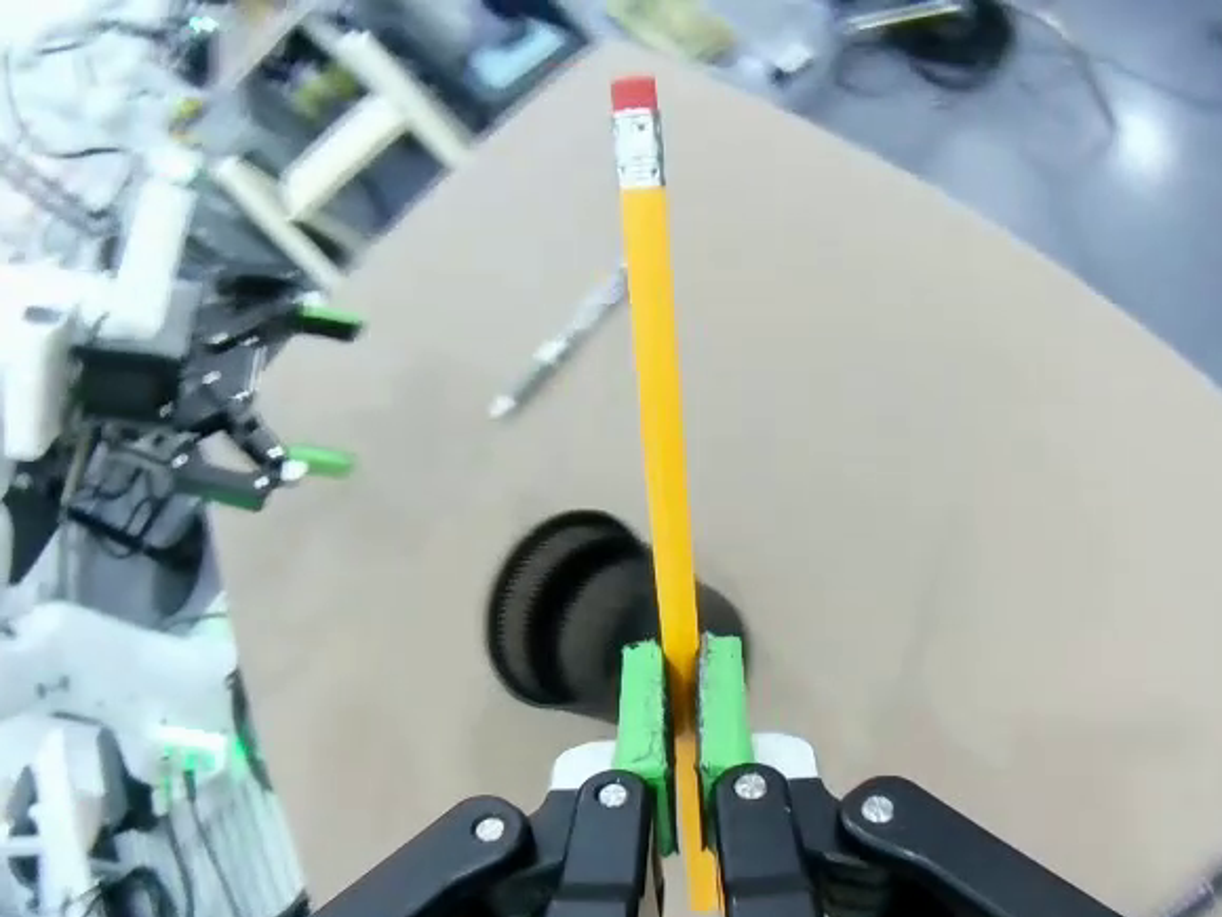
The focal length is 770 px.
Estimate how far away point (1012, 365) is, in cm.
35.0
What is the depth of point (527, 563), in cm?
31.3
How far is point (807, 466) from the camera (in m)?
0.381
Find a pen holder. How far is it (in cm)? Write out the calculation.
Position in the image: (550, 612)
Opposite edges: (529, 702), (620, 521)
Span in pixels = √((620 - 529)² + (702 - 521)²) = 203 px
True span ≈ 8.1 cm
Distance = focal length · true span / span in pixels = 770 · 8.1 / 203 = 30.7 cm
